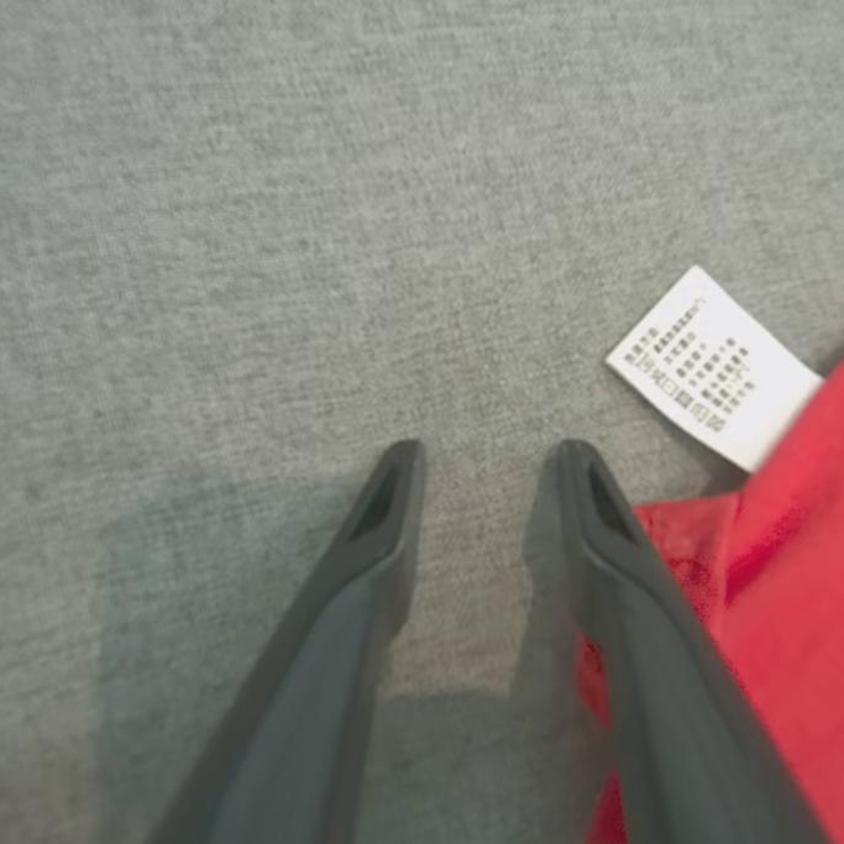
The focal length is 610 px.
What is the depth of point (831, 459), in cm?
11.4
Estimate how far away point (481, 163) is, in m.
0.103
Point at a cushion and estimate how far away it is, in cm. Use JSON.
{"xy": [52, 310], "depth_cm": 8.3}
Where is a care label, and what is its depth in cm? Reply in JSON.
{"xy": [713, 370], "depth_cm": 10.8}
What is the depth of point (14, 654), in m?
0.077
